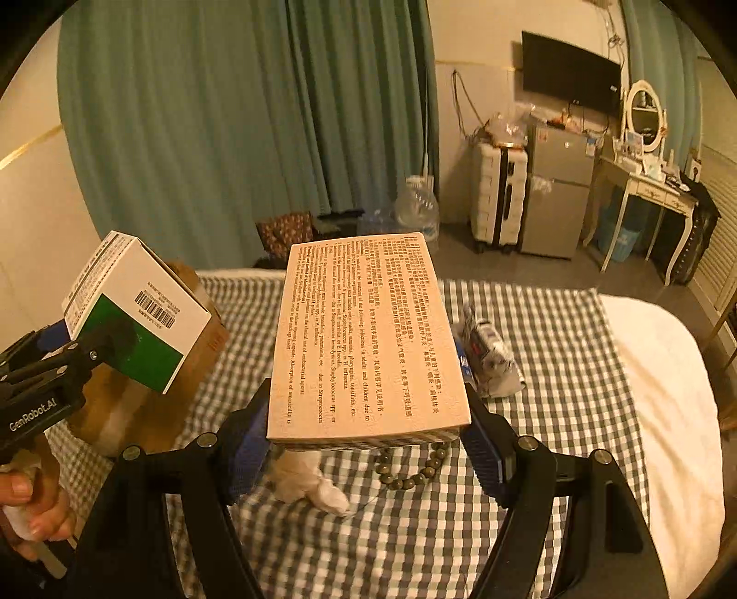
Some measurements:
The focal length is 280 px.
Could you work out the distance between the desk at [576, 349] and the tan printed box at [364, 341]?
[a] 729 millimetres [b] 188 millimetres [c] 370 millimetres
c
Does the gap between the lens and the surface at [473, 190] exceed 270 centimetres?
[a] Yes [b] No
b
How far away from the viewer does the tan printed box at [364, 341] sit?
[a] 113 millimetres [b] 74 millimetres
a
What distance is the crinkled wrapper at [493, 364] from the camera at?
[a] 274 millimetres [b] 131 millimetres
a
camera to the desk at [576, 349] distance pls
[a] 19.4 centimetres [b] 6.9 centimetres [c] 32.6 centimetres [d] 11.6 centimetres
c
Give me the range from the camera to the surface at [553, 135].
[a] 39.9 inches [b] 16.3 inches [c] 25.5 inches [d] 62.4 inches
a
